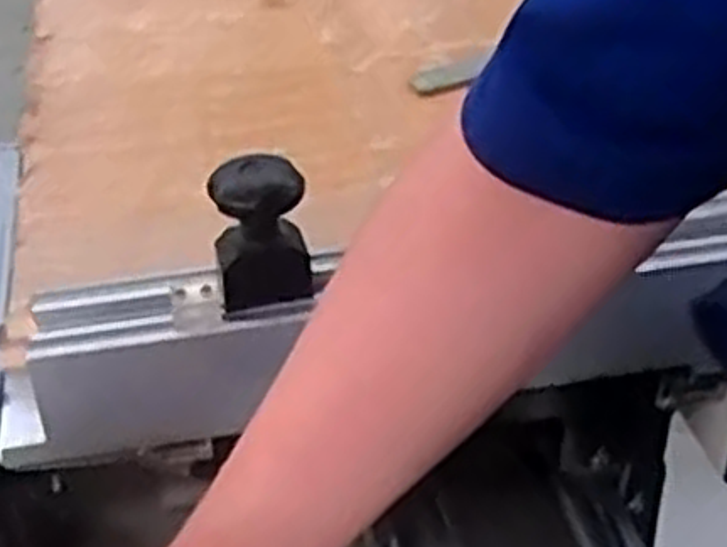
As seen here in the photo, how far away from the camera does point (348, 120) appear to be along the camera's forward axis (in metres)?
0.874

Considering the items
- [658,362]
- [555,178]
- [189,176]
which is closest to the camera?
[555,178]

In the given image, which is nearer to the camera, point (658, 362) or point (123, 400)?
point (123, 400)

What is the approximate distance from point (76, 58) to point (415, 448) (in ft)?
2.148

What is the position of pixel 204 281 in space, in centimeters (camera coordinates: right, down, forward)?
(-8.5, 0.4, 59.4)

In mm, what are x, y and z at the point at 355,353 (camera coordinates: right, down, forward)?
(-3, 28, 402)

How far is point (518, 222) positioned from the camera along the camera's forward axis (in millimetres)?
393

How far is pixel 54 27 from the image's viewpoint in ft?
3.299

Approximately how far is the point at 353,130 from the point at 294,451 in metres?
0.490

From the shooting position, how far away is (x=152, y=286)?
0.600m

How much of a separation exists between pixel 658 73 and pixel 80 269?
458mm

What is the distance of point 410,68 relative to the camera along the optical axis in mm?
916

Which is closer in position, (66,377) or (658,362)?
(66,377)

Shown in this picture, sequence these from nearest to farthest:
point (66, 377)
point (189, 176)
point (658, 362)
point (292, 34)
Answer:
1. point (66, 377)
2. point (658, 362)
3. point (189, 176)
4. point (292, 34)

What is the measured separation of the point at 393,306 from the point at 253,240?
0.187m

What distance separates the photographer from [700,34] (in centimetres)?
34.0

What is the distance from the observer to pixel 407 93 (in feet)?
2.948

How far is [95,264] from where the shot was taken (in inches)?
28.21

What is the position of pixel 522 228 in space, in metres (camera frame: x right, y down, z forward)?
(0.054, -0.016, 0.393)

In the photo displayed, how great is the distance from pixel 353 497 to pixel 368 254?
0.287 feet

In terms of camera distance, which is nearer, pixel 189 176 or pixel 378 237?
pixel 378 237

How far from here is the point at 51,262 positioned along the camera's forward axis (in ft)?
2.356

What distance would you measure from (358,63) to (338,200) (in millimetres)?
172
